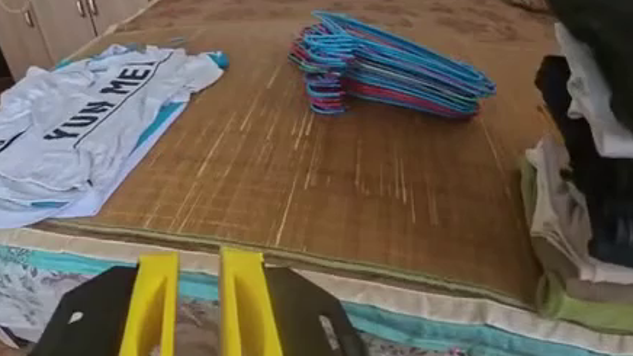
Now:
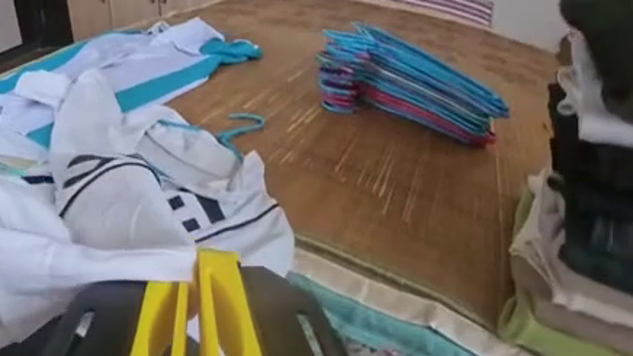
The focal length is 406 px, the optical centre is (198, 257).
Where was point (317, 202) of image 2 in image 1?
[354, 225]
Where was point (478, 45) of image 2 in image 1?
out of view
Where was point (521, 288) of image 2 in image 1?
[550, 269]
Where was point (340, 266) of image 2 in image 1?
[398, 287]
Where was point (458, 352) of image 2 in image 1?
[511, 337]
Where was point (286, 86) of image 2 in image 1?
[269, 93]
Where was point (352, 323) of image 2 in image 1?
[420, 336]
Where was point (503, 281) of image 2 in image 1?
[530, 261]
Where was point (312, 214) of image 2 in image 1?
[355, 239]
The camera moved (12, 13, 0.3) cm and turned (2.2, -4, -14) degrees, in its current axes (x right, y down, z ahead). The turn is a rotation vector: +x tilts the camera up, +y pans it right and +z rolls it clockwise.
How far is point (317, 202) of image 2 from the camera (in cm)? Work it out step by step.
In image 1: (354, 225)
Lens distortion: too large to triangulate
Depth by eye ≈ 63.8 cm
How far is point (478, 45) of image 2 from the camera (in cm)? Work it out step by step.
In image 1: out of view, so can't triangulate
Depth by eye ≈ 160.8 cm
